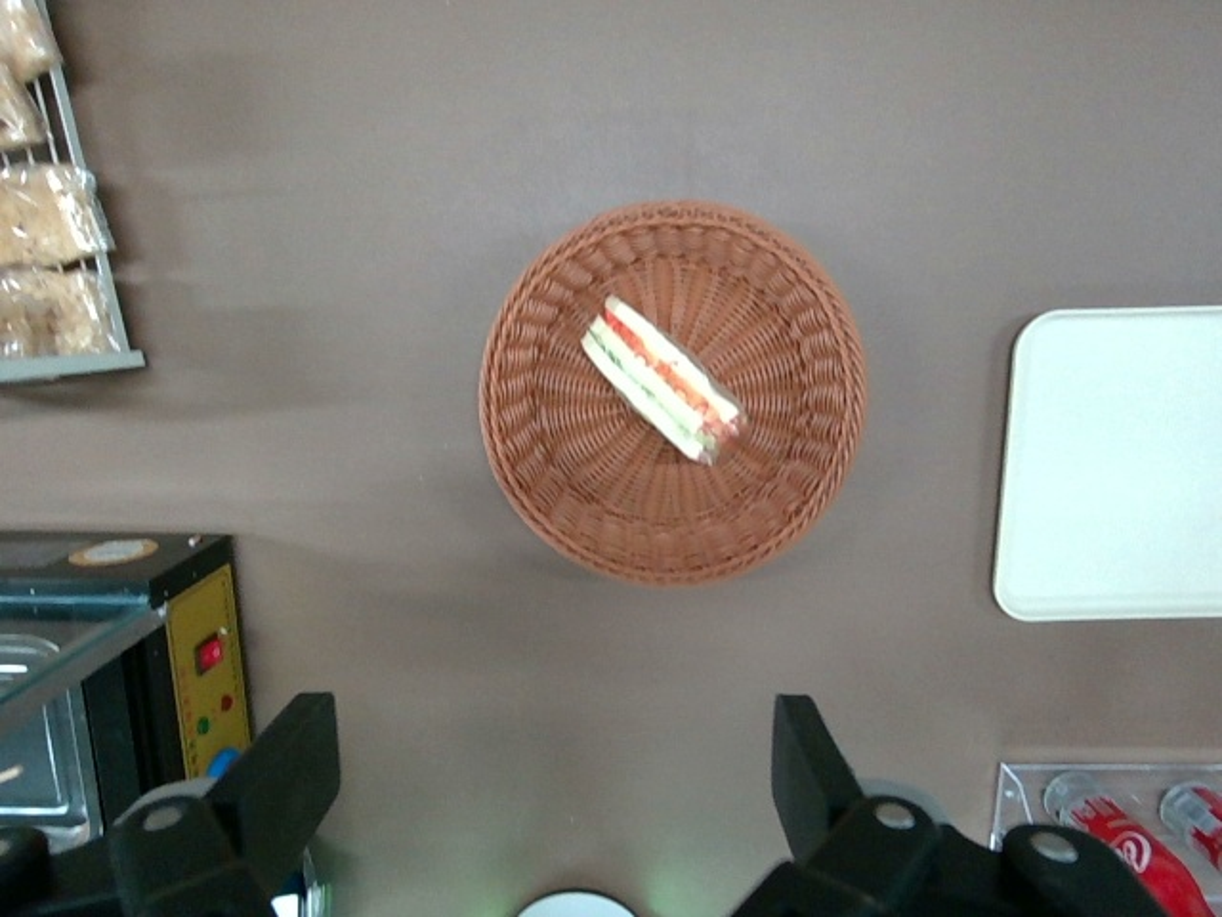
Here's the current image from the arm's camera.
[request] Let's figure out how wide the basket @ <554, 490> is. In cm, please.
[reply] Maybe 29 cm.
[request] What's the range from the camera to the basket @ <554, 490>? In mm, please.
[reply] The basket @ <554, 490> sits about 613 mm away.
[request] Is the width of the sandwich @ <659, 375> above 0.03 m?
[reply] Yes
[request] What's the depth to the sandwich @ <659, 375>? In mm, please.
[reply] Roughly 525 mm from the viewpoint.
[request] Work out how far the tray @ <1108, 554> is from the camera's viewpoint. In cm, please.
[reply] Looks like 64 cm.
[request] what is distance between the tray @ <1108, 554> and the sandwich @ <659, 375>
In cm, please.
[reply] Around 44 cm.
